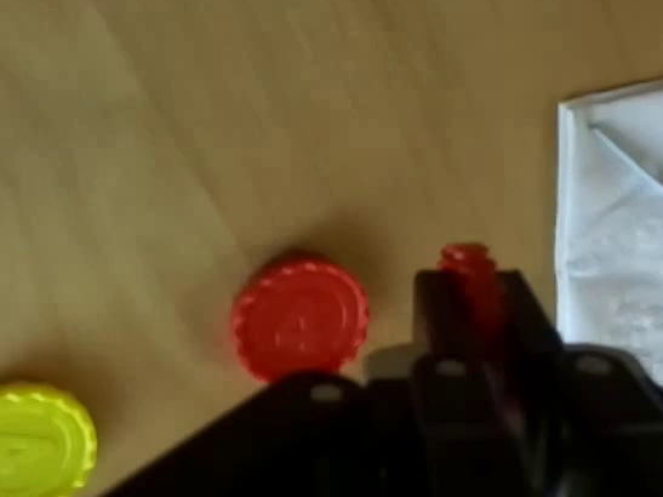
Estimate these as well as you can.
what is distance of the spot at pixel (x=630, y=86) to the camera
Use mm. 203mm.
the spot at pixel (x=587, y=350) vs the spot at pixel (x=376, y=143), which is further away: The spot at pixel (x=376, y=143).
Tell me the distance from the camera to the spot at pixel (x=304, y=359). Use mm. 198mm.
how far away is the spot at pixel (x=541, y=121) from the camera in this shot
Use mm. 199mm.
